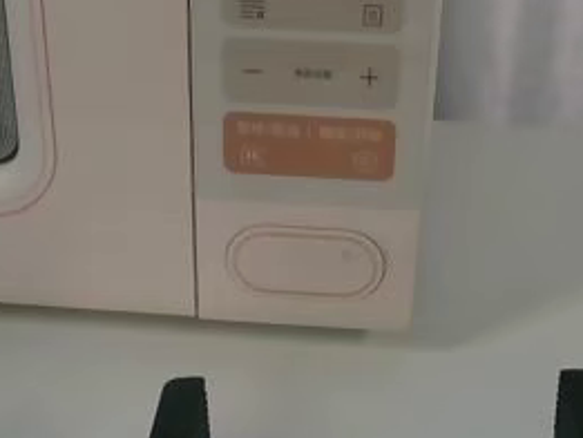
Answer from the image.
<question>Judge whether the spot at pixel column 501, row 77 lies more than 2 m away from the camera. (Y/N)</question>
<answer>N</answer>
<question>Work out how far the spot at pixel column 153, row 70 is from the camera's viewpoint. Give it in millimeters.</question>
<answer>295</answer>
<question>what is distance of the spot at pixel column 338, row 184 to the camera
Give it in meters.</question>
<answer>0.309</answer>
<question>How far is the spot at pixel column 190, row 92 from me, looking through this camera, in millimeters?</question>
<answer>297</answer>
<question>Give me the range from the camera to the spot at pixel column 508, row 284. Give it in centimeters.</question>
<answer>38.9</answer>
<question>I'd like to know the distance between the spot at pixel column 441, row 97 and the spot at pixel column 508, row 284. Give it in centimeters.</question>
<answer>29.2</answer>
